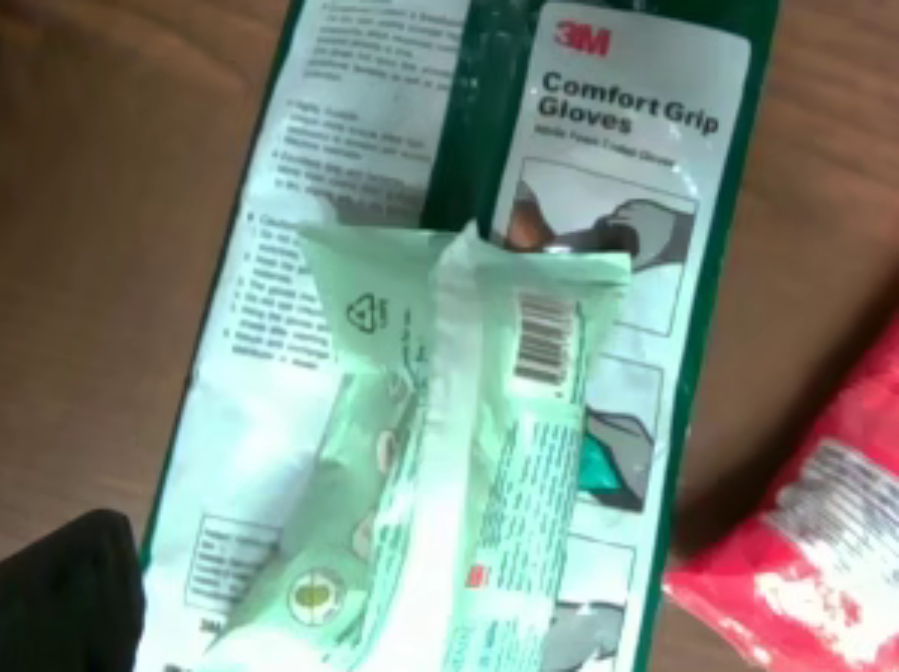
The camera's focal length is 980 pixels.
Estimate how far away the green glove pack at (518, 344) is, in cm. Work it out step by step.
Actual size ≈ 13.1 cm
Edges: (218, 286), (695, 379)
Size in the image = sqrt((695 - 218)^2 + (379 - 286)^2) = 486 px
Distance from the camera = focal length * actual size / size in the image = 980 * 13.1 / 486 = 26.4 cm
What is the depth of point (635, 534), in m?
0.25
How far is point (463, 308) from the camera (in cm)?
23.2
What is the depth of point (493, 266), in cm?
24.7
